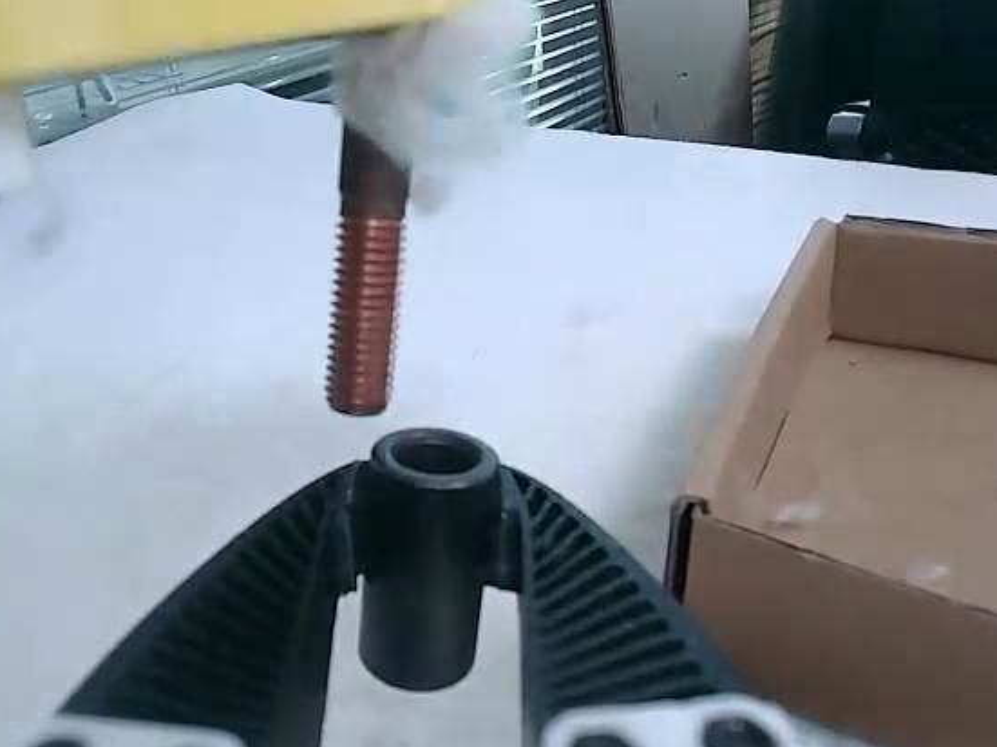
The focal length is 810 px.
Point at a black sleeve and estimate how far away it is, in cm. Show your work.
Location: (429, 557)
Edge pixels: (430, 429), (446, 687)
Apparent size = √((446 − 430)² + (687 − 429)²) = 258 px
Real size ≈ 3.8 cm
Depth = focal length × real size / apparent size = 810 × 3.8 / 258 = 11.9 cm
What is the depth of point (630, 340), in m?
0.293
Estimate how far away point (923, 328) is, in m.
0.253
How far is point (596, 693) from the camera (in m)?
0.081
